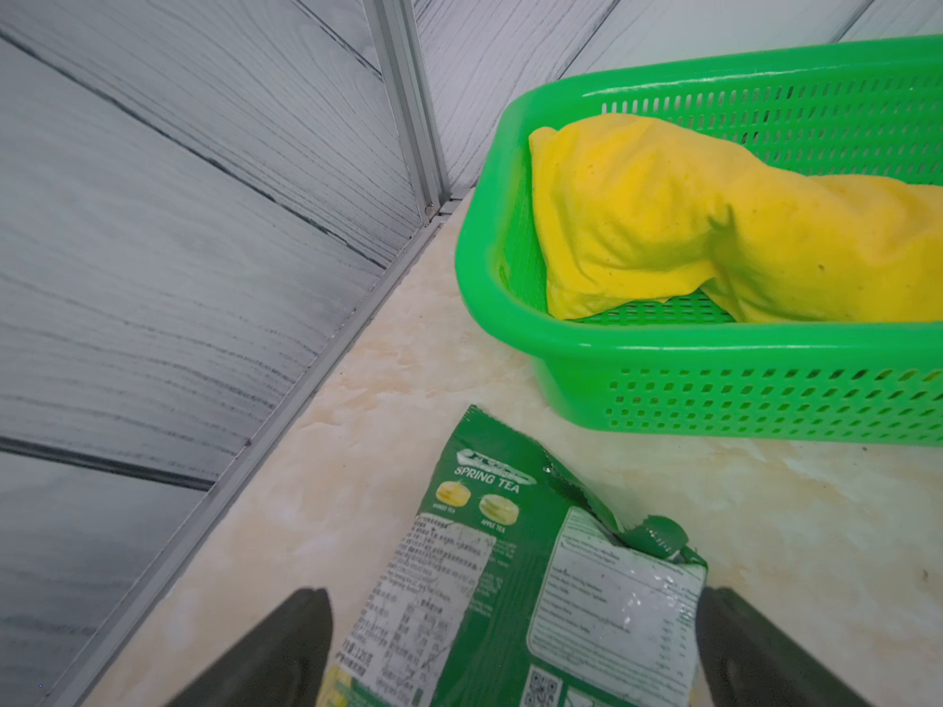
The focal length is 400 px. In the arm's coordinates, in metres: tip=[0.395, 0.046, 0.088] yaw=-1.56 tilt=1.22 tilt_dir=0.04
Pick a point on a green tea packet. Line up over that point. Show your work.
Green tea packet: at (491, 552)
Where the gripper would land: (507, 635)
Gap right in the picture ≈ -0.005 m
Gap up in the picture ≈ 0.026 m
Picture right, in the arm's axes = (cos(yaw), sin(yaw)) = (cos(-1.56), sin(-1.56)) = (0.011, -1.000)
Picture up, in the arm's axes = (-sin(yaw), cos(yaw)) = (1.000, 0.011)
Move = gap right × picture right + gap up × picture up = -0.005 × (0.011, -1.000) + 0.026 × (1.000, 0.011) = (0.026, 0.005) m
New position = tip + move = (0.395, 0.046) + (0.026, 0.005) = (0.421, 0.051) m
Length of the move = √(0.026² + 0.005²) = 0.026 m
Already lined up (within 0.02 m)? 0.026 ≥ 0.02, so no
